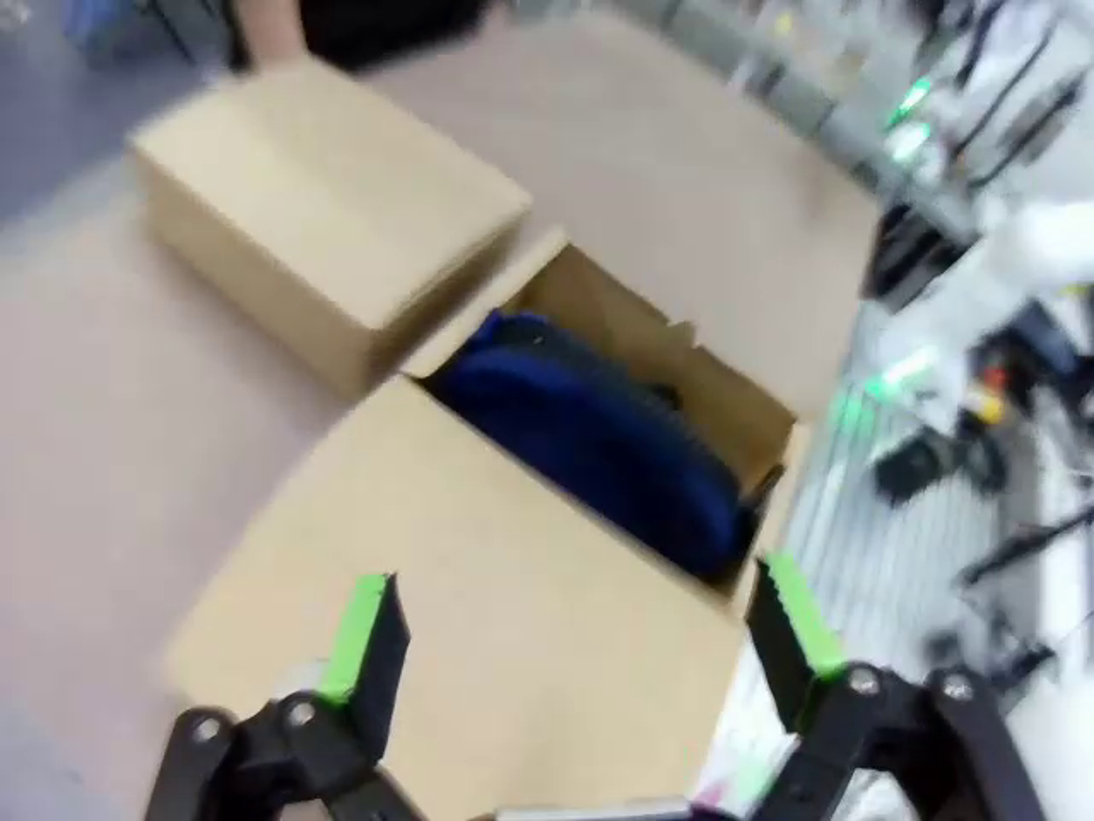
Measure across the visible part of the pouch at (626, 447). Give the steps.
Physical size ~ 21.4 cm
Edge pixels: (467, 342), (752, 530)
Apparent size = sqrt((752 - 467)**2 + (530 - 342)**2) = 341 px
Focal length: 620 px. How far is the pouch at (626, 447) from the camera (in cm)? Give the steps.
Depth = focal length * physical size / apparent size = 620 * 21.4 / 341 = 38.9 cm
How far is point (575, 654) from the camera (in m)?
0.281
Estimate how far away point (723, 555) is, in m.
0.369
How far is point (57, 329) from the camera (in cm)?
34.3
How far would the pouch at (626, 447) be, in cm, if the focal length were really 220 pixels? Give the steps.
Depth = focal length * physical size / apparent size = 220 * 21.4 / 341 = 13.8 cm
